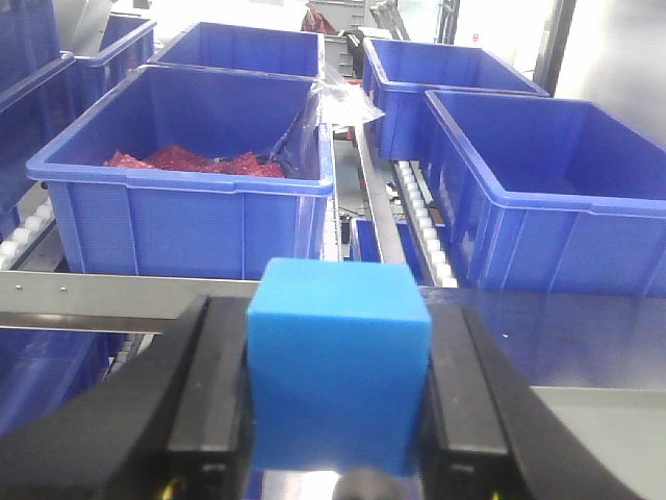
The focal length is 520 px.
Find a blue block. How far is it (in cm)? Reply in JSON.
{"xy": [338, 330], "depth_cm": 9.0}
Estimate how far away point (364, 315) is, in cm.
8.9
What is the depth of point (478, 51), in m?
1.39
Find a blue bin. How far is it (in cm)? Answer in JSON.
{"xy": [401, 70], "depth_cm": 139.7}
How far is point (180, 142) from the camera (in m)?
1.03
